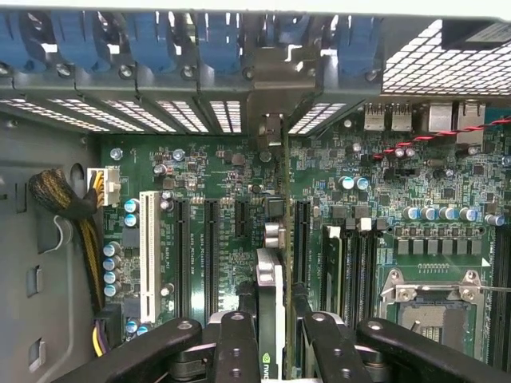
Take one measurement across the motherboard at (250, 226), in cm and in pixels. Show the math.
Real size ~ 27.4 cm
Endpoints: (104, 218), (495, 240)
Size in the image = sqrt((495 - 104)**2 + (240 - 218)**2) = 392 px
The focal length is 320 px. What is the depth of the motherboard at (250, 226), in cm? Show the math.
Depth = focal length * real size / size in the image = 320 * 27.4 / 392 = 22.4 cm
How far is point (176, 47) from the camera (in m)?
0.097
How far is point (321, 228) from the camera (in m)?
0.217
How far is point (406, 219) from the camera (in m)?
0.215
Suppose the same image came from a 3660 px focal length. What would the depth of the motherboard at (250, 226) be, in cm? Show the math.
Depth = focal length * real size / size in the image = 3660 * 27.4 / 392 = 255.8 cm
